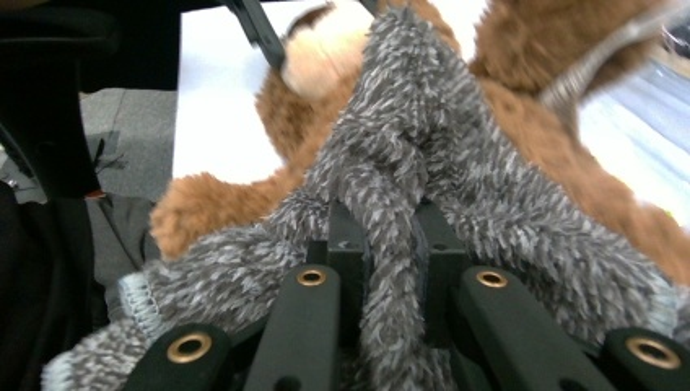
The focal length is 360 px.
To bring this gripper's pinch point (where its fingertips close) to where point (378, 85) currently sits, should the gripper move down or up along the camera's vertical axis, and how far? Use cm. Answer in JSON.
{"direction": "up", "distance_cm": 4.0}

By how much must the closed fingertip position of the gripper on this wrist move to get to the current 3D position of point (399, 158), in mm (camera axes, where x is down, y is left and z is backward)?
(-16, -6, 18)

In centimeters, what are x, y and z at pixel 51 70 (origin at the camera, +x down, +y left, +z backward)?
(-12.8, 30.1, -36.0)

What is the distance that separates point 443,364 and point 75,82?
0.473 meters

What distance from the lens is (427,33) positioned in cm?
11.4

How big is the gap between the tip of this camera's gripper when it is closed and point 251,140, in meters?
0.200

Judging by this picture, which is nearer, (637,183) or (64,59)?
(637,183)

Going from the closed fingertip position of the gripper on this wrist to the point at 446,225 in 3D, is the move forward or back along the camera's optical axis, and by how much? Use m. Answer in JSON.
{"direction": "back", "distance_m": 0.029}

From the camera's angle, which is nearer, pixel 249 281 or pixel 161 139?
pixel 249 281

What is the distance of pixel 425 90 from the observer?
104 mm

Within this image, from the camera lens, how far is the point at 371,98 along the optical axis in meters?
0.106

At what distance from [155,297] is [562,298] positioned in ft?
0.301

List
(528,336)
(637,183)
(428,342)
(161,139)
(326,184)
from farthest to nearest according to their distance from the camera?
(161,139) > (637,183) > (326,184) > (428,342) > (528,336)

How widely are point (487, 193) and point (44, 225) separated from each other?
1.210ft

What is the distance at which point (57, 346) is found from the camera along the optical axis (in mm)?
248

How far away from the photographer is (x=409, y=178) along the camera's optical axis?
0.094 metres

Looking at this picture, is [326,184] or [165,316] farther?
[326,184]

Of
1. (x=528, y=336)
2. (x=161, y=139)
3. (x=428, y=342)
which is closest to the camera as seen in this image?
(x=528, y=336)

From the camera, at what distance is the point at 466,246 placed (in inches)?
3.53

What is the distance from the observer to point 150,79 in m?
1.184

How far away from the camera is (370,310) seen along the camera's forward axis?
0.247 feet

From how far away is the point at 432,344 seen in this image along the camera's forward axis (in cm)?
7.5

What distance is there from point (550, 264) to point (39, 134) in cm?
51.9

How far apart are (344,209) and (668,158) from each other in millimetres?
313

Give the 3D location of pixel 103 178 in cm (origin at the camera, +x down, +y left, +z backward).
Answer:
(-5.8, 81.8, -119.1)

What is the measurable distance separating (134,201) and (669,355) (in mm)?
456

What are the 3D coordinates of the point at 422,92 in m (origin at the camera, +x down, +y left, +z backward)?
(-0.030, -0.023, -0.104)
